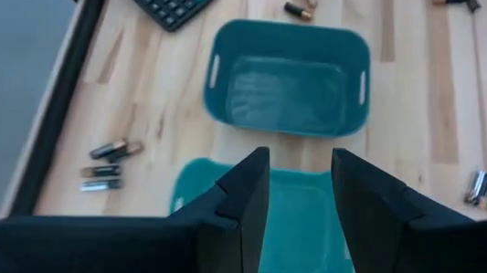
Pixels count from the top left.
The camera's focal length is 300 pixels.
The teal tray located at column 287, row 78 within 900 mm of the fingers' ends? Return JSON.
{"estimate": true}
